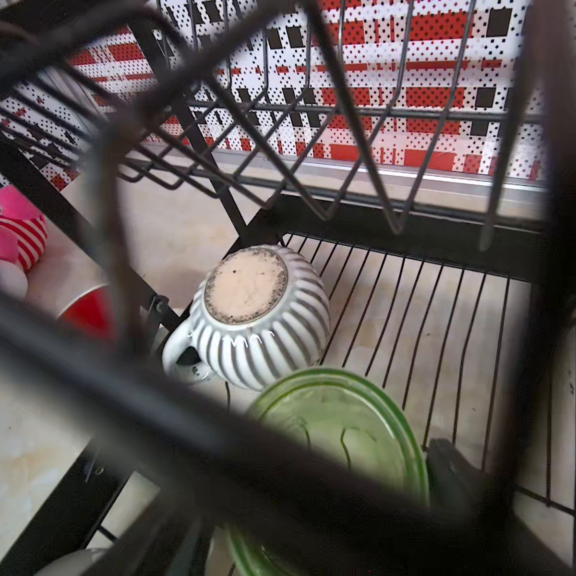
Width across the white mug, please.
A. 6.0 cm B. 9.9 cm C. 27.1 cm D. 16.4 cm
-> B
i need the depth for the white mug
A. 45.9 cm B. 30.8 cm C. 20.6 cm D. 13.8 cm
-> C
